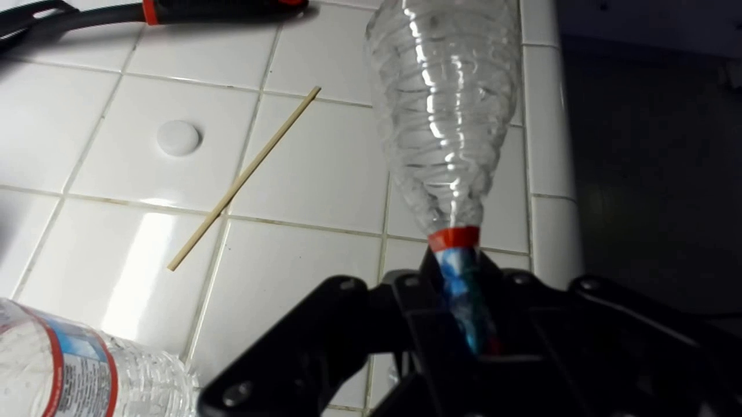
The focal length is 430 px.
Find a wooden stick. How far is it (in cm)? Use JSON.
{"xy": [244, 176], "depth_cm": 31.9}
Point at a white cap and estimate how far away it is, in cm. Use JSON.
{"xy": [178, 138], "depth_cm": 33.1}
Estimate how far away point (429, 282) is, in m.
0.125
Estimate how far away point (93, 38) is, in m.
0.373
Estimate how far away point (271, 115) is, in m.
0.346
